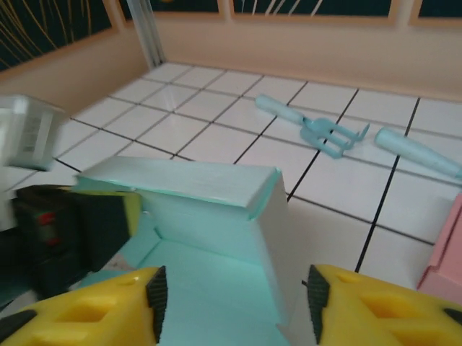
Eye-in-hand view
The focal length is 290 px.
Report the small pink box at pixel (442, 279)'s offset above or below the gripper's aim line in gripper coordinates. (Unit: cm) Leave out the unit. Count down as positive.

+10.0

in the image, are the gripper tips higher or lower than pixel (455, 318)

Higher

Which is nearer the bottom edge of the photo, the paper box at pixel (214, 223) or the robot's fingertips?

The robot's fingertips

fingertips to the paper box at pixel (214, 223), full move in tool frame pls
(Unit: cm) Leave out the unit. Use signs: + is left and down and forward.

(+1.6, +6.7, +12.5)

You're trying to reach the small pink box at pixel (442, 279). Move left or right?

right

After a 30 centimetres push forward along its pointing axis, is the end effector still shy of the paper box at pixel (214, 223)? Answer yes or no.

No

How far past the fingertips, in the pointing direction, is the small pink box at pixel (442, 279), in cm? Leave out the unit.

9.5

